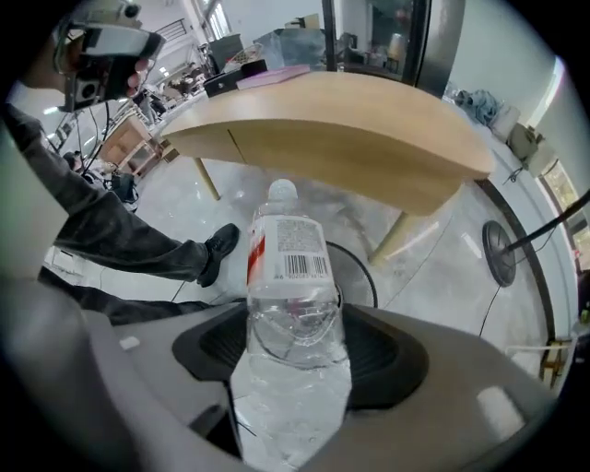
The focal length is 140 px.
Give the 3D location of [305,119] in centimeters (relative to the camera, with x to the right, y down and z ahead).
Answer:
(1.4, -13.6, 13.3)

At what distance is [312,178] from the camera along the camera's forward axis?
0.260 meters

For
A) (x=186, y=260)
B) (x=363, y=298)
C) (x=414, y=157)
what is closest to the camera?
(x=414, y=157)

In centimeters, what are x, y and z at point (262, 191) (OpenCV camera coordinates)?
(-16.3, -24.3, 70.8)

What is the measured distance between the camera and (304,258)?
0.284ft

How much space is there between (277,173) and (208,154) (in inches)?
17.45

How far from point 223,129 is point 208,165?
957 mm

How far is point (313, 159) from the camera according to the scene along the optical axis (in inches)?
8.06

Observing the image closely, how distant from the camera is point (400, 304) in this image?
410 mm

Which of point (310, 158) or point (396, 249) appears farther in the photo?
point (396, 249)

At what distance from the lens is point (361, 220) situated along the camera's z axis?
1.840 ft

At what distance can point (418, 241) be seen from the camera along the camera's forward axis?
1.591 ft

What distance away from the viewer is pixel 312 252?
91mm

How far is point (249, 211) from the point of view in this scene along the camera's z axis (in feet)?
2.194

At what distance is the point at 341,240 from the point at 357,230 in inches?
3.26

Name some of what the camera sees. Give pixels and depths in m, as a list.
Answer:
- tabletop (350,121): 0.122 m
- round trash bin (364,270): 0.235 m

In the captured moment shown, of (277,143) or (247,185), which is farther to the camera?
(247,185)

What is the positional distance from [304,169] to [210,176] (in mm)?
898
